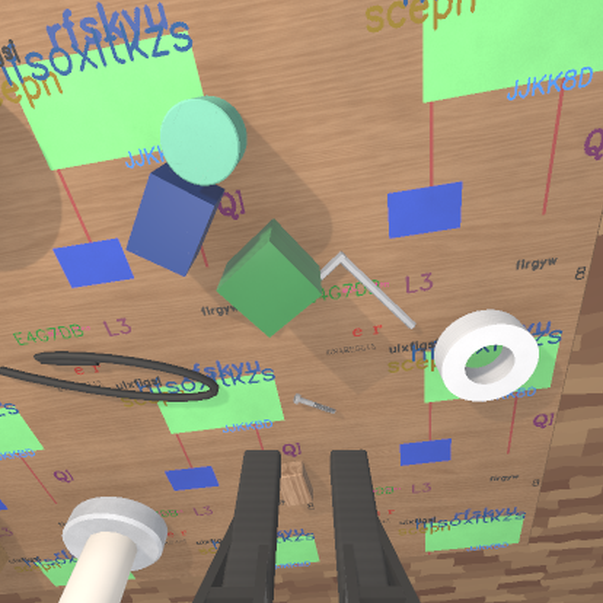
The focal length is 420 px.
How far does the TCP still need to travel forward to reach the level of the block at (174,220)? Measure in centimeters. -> about 13.4 cm
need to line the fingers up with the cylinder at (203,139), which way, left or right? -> left
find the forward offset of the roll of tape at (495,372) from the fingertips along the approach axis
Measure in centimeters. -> about 16.3 cm
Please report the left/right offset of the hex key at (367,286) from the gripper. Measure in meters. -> right by 0.039 m
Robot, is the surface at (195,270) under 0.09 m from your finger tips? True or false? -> false
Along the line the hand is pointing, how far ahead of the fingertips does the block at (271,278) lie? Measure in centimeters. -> about 13.0 cm
